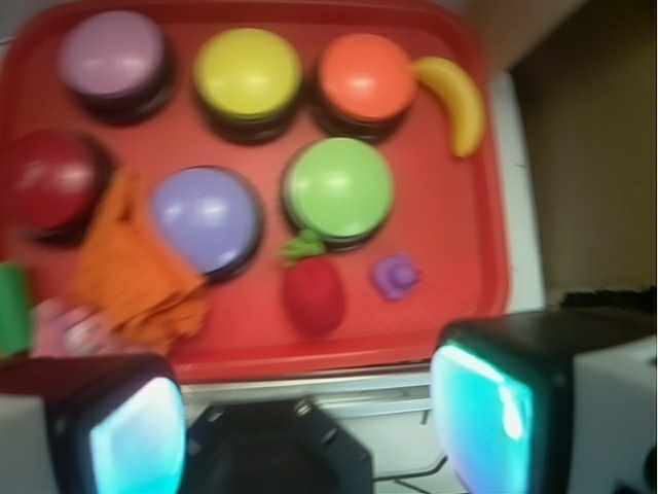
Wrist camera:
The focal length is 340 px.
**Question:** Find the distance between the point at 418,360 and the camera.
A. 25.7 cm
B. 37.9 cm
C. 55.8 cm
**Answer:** A. 25.7 cm

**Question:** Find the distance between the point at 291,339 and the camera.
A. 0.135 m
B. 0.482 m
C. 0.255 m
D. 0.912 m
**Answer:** C. 0.255 m

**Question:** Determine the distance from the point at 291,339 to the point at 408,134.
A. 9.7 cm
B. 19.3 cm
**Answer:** B. 19.3 cm

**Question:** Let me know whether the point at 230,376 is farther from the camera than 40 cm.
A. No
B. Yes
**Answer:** A. No

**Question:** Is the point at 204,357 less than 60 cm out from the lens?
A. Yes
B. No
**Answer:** A. Yes

